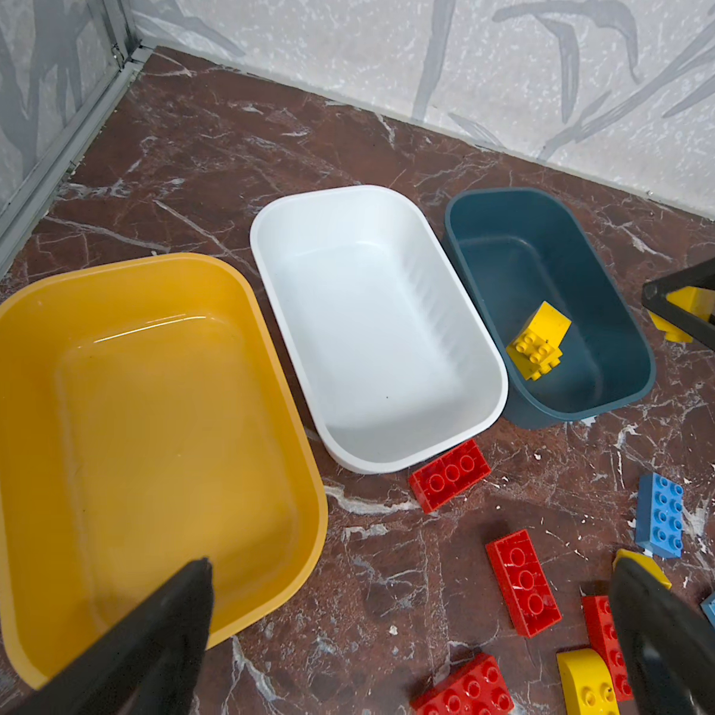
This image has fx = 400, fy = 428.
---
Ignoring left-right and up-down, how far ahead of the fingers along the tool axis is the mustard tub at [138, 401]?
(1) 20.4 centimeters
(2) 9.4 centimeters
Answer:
1
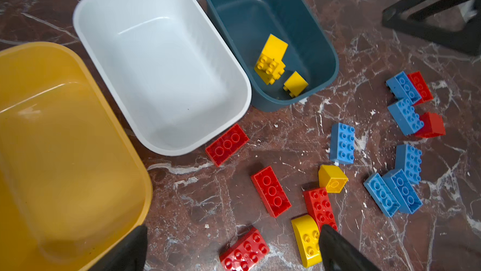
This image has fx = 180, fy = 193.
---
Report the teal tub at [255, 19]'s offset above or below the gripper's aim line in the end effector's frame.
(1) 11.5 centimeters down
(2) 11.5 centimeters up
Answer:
2
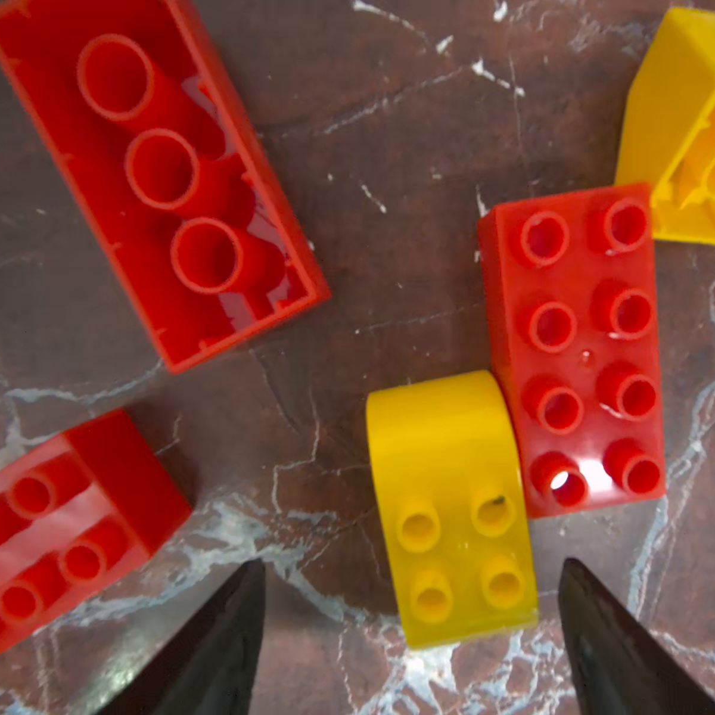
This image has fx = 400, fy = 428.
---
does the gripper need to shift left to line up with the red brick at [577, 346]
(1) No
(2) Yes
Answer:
1
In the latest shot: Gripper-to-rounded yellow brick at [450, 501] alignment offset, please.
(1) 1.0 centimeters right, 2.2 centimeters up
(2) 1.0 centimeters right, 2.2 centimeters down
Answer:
1
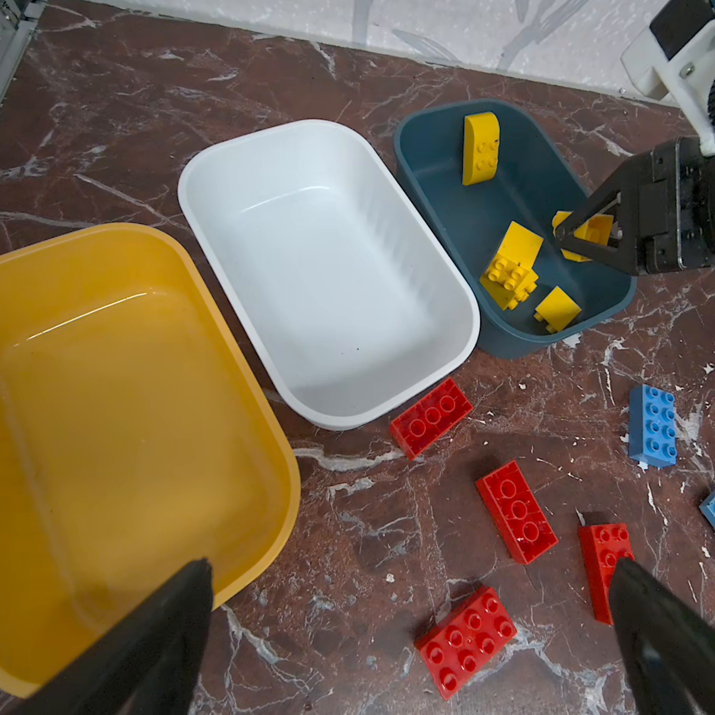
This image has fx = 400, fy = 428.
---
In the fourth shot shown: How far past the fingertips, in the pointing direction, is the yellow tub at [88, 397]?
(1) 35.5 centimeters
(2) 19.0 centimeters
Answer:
2
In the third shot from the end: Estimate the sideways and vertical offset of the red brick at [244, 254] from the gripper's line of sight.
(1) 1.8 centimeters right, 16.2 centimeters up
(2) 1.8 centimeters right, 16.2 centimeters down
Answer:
2
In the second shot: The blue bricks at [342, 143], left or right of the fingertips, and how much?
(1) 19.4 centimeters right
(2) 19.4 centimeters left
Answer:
1
